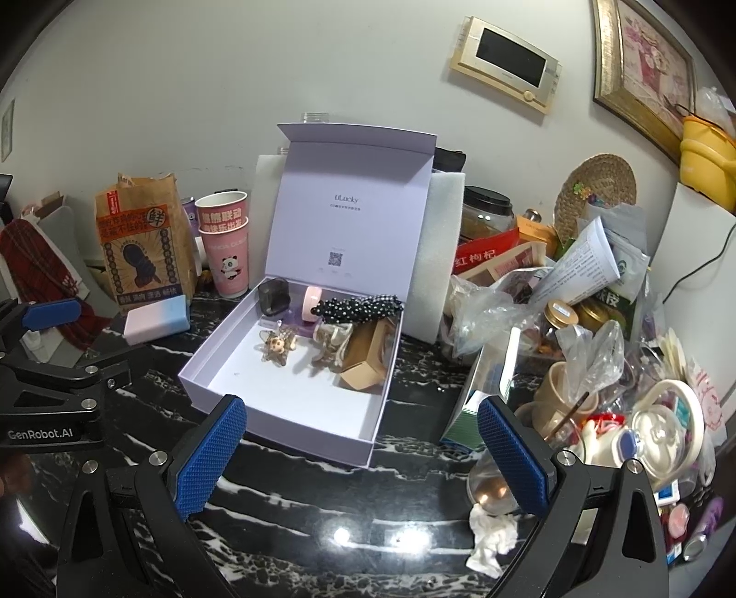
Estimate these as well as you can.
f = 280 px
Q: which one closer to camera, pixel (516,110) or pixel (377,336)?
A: Pixel (377,336).
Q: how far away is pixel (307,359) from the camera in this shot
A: Around 38 cm.
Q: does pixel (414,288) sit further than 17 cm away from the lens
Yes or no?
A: Yes.
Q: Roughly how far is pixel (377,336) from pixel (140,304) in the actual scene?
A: Around 42 cm.
